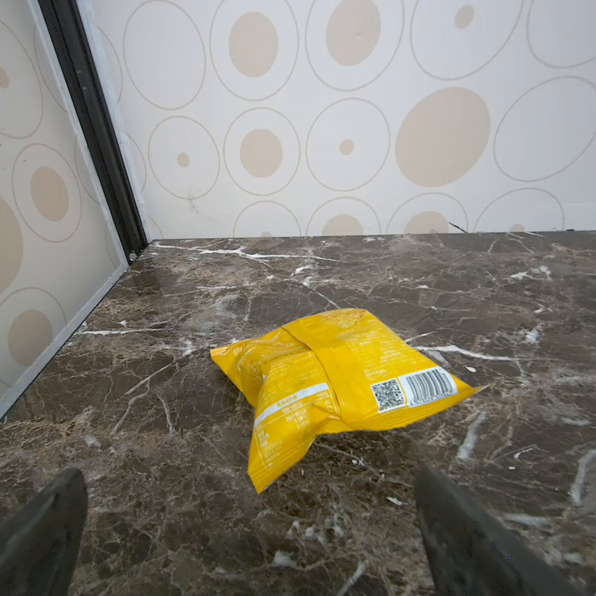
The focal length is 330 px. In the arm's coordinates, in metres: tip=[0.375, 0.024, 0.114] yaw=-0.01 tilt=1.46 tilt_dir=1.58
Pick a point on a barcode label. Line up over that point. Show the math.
Barcode label: at (429, 386)
Where the gripper would land: below the image
Error right in the image ≈ 0.095 m
Error up in the image ≈ 0.078 m
Image right, in the arm's axes = (cos(yaw), sin(yaw)) = (cos(-0.01), sin(-0.01)) = (1.000, -0.010)
Image up, in the arm's axes = (-sin(yaw), cos(yaw)) = (0.010, 1.000)
Move = error right × image right + error up × image up = 0.095 × (1.000, -0.010) + 0.078 × (0.010, 1.000) = (0.096, 0.077) m
New position = tip + move = (0.375, 0.024) + (0.096, 0.077) = (0.471, 0.101) m
Distance to move = √(0.096² + 0.077²) = 0.123 m
Lined up before moving (within 0.02 m)? 0.123 ≥ 0.02, so no
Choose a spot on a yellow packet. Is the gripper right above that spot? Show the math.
Yellow packet: at (330, 375)
Where the gripper would land: below the image
Error right in the image ≈ 0.041 m
Error up in the image ≈ 0.083 m
Image right, in the arm's axes = (cos(yaw), sin(yaw)) = (cos(-0.01), sin(-0.01)) = (1.000, -0.010)
Image up, in the arm's axes = (-sin(yaw), cos(yaw)) = (0.010, 1.000)
Move = error right × image right + error up × image up = 0.041 × (1.000, -0.010) + 0.083 × (0.010, 1.000) = (0.042, 0.083) m
New position = tip + move = (0.375, 0.024) + (0.042, 0.083) = (0.417, 0.107) m
Distance to move = √(0.042² + 0.083²) = 0.093 m
Lined up (within 0.02 m)? 0.093 ≥ 0.02, so no
